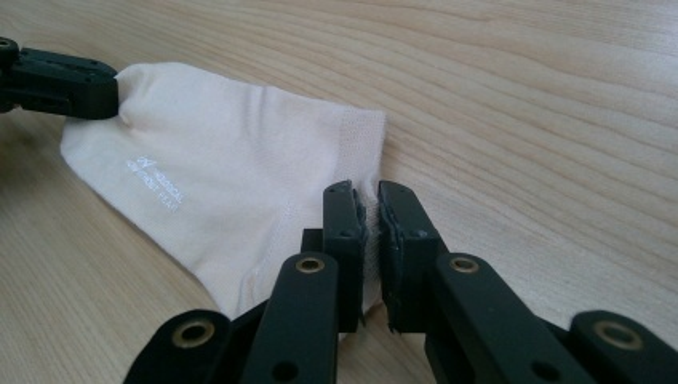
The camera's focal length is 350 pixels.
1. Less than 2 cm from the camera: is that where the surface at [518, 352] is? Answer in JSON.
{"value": false}
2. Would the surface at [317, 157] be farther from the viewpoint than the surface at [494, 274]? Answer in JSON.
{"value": true}
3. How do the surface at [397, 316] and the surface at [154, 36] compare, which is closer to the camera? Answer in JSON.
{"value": "surface at [397, 316]"}
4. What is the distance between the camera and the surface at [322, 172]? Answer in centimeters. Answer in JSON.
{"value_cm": 12.1}
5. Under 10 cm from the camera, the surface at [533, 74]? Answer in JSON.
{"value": false}
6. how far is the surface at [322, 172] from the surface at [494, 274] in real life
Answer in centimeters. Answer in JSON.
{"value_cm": 6.8}
